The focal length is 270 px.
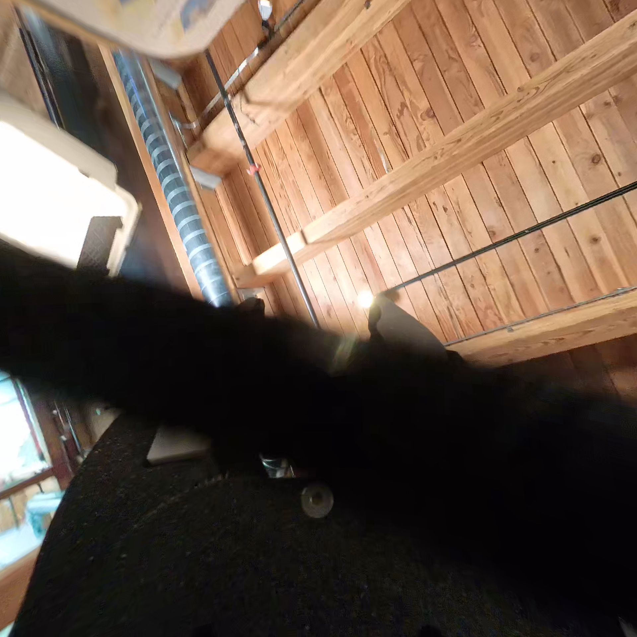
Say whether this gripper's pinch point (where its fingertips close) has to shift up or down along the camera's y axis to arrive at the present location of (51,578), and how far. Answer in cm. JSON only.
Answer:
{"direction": "down", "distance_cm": 5.2}

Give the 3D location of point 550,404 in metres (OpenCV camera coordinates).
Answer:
(0.059, 0.022, 0.068)

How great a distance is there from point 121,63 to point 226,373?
328.3 cm

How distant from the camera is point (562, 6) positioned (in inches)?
60.74

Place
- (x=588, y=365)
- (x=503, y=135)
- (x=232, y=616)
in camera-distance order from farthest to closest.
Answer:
(x=588, y=365), (x=503, y=135), (x=232, y=616)

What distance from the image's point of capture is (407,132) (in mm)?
1989

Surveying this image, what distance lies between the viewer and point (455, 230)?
1925 millimetres

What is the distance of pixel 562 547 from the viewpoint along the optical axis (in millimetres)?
47

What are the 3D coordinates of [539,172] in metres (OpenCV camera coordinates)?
(1.390, -0.920, 1.682)

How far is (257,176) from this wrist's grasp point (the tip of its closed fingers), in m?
2.182

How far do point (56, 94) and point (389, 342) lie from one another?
426.5cm

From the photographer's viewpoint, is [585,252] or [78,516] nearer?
[78,516]

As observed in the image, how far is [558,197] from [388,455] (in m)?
2.309

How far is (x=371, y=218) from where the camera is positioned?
6.733ft

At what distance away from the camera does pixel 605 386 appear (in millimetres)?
1669

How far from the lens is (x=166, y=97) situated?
2818 millimetres

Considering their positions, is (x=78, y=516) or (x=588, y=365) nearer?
(x=78, y=516)

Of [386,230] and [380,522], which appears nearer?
[380,522]

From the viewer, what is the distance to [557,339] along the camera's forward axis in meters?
1.454

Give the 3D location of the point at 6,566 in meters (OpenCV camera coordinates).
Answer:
(-1.252, 0.995, 1.074)

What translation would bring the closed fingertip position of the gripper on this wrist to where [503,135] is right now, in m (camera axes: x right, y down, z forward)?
(1.082, -1.062, 1.422)

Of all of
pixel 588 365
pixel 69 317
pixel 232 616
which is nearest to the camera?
pixel 232 616

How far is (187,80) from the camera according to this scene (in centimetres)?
290.2

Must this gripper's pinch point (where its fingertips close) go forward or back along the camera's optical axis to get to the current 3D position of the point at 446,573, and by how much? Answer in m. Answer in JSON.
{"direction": "back", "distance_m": 0.103}

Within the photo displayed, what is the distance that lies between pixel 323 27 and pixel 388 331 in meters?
2.627

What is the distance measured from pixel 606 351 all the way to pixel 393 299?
1.325 meters

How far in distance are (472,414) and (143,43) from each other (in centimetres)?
57.6
